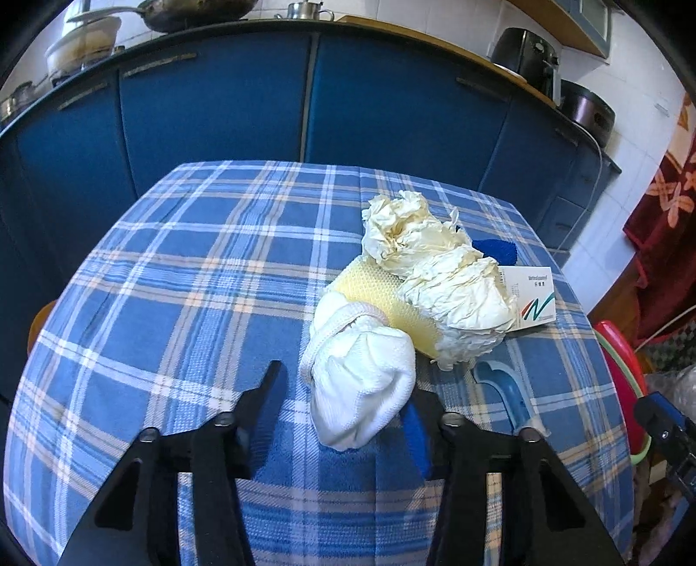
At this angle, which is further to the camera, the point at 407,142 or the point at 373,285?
the point at 407,142

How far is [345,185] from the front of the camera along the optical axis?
311mm

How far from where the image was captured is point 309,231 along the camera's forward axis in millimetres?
236

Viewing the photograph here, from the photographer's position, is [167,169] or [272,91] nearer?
[272,91]

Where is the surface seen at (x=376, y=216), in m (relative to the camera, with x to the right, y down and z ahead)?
(0.019, -0.046, 0.146)

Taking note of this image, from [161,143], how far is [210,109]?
0.122m

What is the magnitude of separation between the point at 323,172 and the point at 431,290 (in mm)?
277

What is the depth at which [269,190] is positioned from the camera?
0.927 feet

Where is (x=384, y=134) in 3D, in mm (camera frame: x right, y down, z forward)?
(88, -337, 479)

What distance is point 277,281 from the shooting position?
192 millimetres

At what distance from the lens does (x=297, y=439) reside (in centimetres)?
12.2

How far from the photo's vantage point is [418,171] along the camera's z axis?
1.836ft

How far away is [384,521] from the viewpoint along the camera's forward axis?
0.097 m

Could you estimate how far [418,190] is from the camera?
1.084ft

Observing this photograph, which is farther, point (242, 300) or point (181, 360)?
point (242, 300)

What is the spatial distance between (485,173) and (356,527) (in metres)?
0.759
